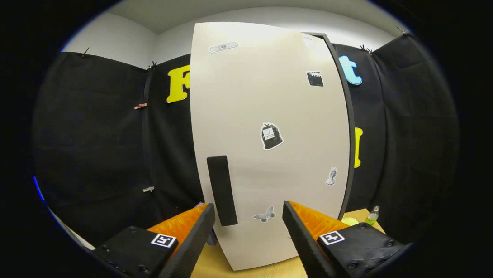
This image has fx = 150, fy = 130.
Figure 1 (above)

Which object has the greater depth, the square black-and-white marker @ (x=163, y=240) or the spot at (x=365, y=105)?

spot at (x=365, y=105)

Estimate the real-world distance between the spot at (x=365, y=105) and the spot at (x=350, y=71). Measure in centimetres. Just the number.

29

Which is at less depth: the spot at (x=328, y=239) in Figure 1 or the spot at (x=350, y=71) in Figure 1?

spot at (x=328, y=239) in Figure 1

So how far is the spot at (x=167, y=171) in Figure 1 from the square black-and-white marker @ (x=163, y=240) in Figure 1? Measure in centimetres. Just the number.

102

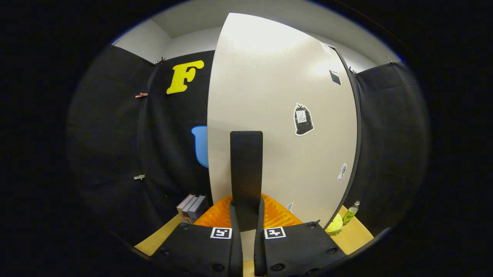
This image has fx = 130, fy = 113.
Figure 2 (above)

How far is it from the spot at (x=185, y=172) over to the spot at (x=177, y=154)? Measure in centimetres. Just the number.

14

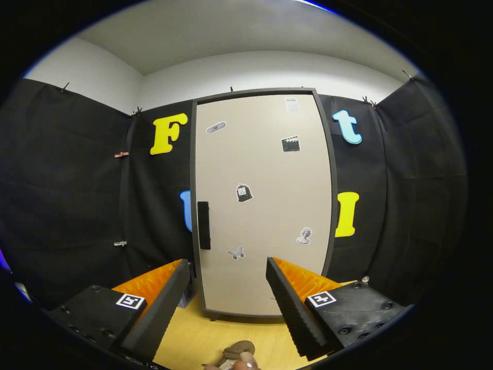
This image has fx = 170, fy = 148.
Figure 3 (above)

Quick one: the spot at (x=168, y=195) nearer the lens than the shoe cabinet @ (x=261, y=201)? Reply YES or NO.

NO

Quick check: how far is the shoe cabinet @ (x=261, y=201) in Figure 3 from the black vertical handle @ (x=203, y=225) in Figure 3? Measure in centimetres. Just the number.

17

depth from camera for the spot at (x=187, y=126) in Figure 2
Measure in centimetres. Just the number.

73

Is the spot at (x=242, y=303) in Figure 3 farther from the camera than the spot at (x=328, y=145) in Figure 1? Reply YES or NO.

YES

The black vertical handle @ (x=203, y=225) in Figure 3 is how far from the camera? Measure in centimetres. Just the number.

44

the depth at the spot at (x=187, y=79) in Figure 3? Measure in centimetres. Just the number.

112

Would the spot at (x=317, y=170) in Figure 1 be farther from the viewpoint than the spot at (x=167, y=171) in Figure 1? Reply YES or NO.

NO

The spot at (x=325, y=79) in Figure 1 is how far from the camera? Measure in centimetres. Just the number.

29

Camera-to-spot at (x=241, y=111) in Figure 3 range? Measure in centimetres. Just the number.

45

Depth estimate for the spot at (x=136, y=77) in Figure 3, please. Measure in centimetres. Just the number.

110

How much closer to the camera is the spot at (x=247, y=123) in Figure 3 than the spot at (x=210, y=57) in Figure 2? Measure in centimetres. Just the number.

26

